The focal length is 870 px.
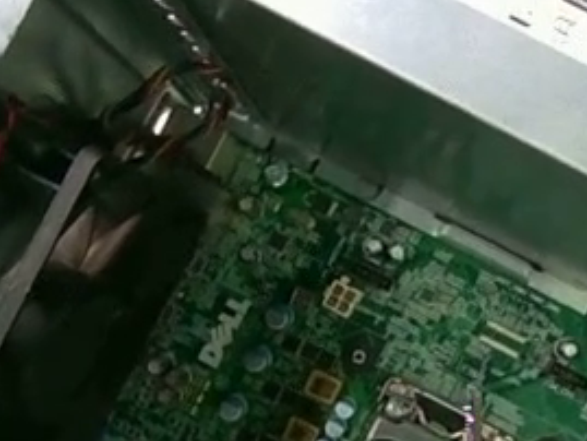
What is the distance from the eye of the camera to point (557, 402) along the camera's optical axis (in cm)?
29.1

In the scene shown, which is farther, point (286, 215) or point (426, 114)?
point (286, 215)

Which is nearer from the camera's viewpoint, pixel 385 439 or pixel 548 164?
pixel 548 164

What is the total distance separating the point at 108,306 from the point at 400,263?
11.6 cm

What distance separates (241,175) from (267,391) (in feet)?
0.253

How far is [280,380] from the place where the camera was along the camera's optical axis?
30.5cm

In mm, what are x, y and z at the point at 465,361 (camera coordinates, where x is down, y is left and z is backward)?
(49, -61, -297)

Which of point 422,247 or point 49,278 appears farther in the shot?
point 422,247

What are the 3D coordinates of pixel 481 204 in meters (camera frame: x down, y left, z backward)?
(-0.005, -0.055, -0.250)

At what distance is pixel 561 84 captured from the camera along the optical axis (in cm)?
16.4

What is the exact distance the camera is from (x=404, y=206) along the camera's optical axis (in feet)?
1.033

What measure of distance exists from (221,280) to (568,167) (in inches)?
6.76

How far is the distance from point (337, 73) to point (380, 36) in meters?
0.024

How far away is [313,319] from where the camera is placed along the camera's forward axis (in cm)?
30.6

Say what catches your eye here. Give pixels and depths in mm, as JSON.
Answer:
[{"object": "grey power-supply box", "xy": [559, 68], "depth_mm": 164}]

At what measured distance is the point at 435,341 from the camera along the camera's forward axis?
0.299 meters

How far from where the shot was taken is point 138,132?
10.07 inches

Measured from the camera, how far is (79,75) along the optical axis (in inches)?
9.16
